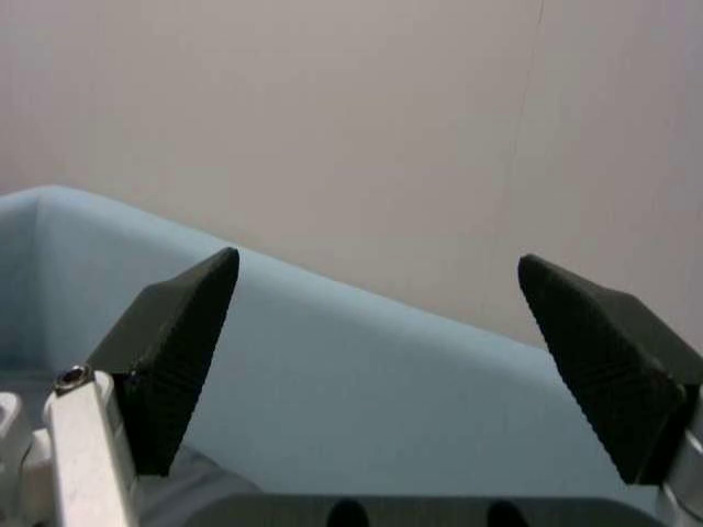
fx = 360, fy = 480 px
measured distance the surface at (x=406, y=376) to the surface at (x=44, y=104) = 1276 millimeters
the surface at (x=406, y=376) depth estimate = 710 millimeters
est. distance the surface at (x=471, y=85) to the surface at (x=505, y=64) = 75 millimeters
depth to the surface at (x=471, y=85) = 782 millimeters
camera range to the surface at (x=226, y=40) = 934 millimeters
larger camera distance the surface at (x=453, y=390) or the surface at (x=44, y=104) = the surface at (x=44, y=104)
